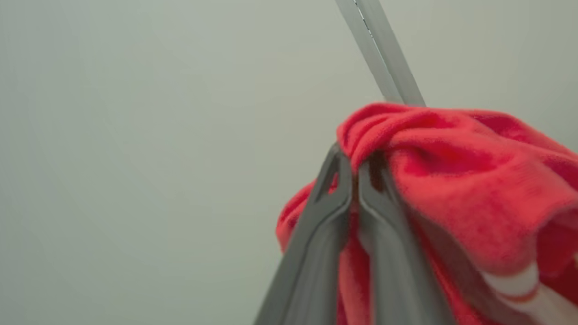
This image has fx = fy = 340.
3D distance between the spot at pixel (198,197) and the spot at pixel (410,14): 49.1 centimetres
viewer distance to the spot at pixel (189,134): 57.8 centimetres
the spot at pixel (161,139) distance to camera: 57.8 centimetres
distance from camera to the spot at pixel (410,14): 55.5 centimetres
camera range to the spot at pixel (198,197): 60.4 centimetres
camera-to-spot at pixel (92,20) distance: 52.9 centimetres
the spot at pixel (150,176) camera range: 59.0 centimetres
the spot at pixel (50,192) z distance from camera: 58.5 centimetres
